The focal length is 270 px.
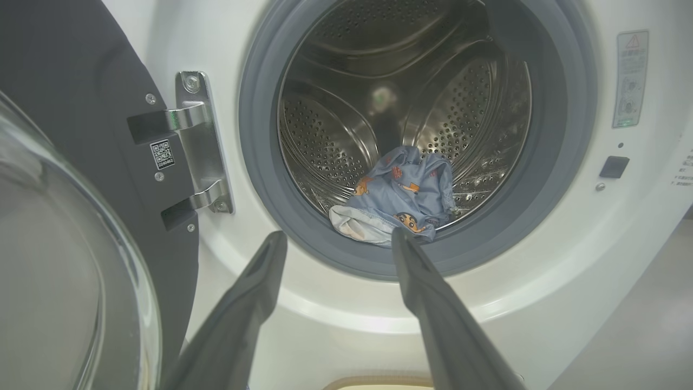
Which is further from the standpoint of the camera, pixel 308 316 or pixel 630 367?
pixel 630 367

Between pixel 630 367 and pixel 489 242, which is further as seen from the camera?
pixel 630 367

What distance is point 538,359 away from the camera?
1.247 feet

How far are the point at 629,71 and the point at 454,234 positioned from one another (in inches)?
8.79

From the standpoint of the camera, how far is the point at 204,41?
21.1 centimetres

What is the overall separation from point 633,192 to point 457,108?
34.3cm

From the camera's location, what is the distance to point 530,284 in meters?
0.324

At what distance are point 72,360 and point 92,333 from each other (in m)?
0.018

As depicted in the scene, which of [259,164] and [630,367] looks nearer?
[259,164]

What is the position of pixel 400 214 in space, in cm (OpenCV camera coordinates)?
(7.1, 0.8, 35.9)

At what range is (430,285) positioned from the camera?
0.074 metres

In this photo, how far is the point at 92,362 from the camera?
162 mm

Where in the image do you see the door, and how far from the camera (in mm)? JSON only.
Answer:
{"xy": [81, 108], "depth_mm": 142}

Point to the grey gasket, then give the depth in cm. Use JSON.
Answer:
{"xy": [260, 163], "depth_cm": 26.0}

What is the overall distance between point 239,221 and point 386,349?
0.269 m

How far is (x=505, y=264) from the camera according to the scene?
31.6 centimetres

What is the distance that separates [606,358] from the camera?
0.549 meters

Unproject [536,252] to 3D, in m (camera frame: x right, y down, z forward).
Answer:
(0.219, 0.051, 0.304)

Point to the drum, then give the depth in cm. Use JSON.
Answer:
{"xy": [379, 82], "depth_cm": 51.8}

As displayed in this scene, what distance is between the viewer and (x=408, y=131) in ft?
1.847
